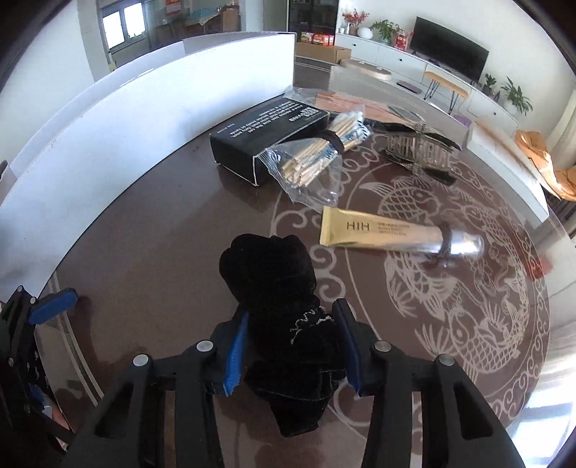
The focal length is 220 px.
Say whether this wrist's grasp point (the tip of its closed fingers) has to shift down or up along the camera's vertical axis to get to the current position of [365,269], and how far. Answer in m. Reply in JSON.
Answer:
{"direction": "up", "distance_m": 0.021}

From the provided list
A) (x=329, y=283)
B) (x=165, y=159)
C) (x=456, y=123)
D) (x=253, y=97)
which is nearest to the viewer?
(x=329, y=283)

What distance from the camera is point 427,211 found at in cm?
17.2

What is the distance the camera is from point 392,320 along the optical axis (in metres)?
0.126

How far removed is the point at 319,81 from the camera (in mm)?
313

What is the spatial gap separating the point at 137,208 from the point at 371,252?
0.202 m

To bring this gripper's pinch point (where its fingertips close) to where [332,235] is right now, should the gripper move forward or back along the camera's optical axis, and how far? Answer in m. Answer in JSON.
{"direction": "forward", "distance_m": 0.022}

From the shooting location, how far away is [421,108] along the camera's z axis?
0.297m

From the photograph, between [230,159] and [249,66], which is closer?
[230,159]

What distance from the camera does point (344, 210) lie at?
0.159m

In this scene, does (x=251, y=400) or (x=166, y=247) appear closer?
(x=251, y=400)

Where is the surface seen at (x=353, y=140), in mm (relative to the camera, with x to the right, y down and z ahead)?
(57, -98, 182)

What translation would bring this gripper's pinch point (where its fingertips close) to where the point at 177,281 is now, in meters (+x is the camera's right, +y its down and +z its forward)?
(-0.079, -0.013, 0.005)

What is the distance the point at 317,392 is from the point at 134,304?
5.20 inches

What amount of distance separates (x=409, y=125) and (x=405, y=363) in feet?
0.672

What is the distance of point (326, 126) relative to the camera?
0.184 metres

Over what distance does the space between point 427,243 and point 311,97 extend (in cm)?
23.8

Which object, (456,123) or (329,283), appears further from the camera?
(456,123)

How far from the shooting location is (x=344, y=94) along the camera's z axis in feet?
0.851

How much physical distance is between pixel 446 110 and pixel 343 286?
2.600m

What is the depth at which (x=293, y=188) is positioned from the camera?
157mm

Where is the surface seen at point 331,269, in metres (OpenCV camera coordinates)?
(0.025, 0.015, 0.143)

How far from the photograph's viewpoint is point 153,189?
175 millimetres

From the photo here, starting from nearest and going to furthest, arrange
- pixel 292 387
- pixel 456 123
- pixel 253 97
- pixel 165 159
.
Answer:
pixel 292 387
pixel 165 159
pixel 253 97
pixel 456 123

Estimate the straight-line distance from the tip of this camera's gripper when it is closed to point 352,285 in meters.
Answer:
0.041

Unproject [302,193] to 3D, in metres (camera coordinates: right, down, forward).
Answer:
(0.008, -0.039, 0.161)

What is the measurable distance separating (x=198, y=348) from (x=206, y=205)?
0.121 metres
